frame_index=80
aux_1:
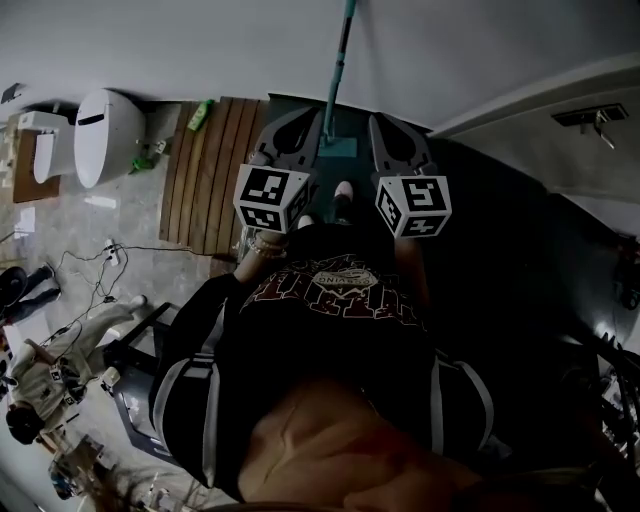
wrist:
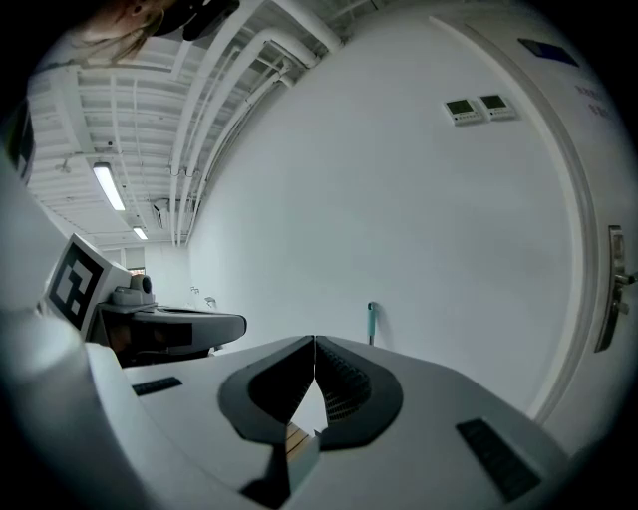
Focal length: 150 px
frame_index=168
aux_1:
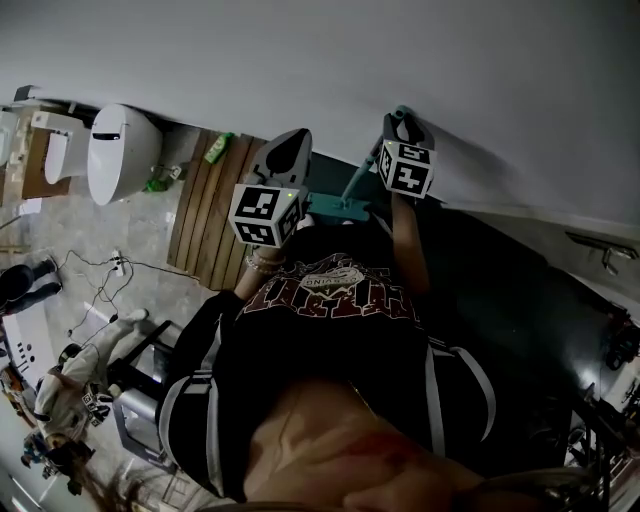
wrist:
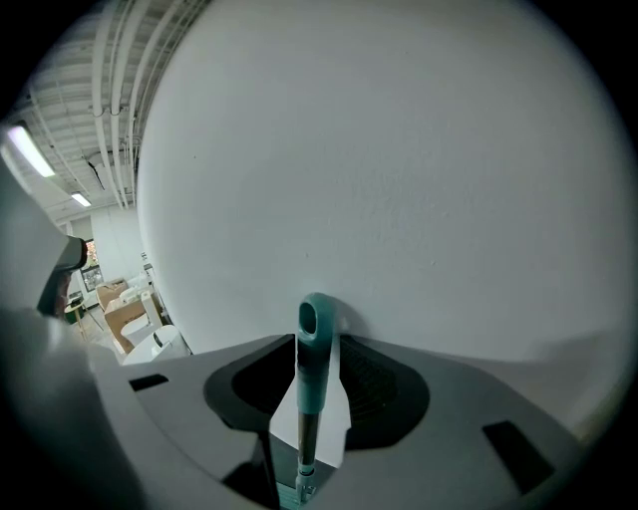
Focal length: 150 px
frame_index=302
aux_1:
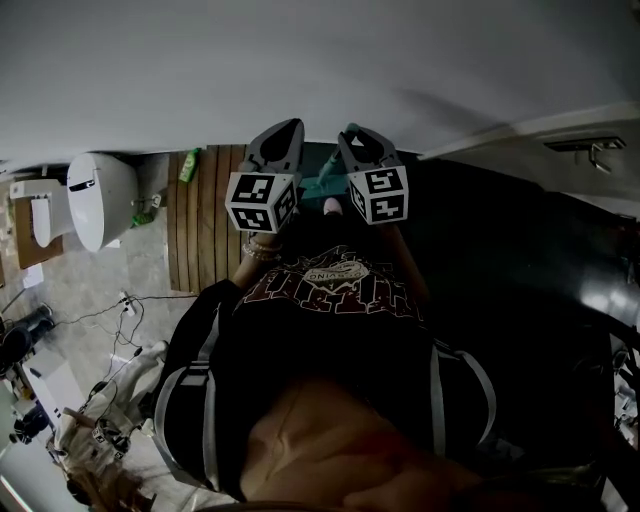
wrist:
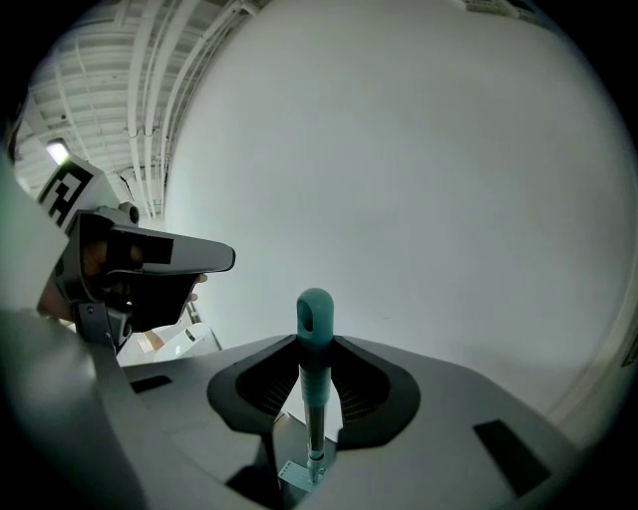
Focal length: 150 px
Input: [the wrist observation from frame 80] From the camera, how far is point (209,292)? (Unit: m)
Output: 1.912 metres
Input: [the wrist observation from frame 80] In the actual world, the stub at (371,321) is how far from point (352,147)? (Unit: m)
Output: 0.572 metres
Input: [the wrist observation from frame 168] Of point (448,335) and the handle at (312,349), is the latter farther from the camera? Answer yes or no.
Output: yes
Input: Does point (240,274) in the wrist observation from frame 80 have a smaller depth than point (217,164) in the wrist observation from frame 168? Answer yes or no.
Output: no
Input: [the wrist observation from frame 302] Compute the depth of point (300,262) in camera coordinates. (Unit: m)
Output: 0.299 metres
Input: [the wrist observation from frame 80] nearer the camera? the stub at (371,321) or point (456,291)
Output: point (456,291)
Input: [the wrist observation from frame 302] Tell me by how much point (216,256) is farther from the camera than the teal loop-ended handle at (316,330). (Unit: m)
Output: 0.030 metres
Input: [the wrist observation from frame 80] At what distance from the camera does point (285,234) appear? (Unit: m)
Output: 0.684 metres
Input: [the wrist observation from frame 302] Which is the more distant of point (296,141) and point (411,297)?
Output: point (296,141)
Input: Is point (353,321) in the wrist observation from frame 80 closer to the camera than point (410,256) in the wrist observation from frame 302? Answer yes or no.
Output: no
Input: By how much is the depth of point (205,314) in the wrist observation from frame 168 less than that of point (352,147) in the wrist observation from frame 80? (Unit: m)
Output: 0.220 metres
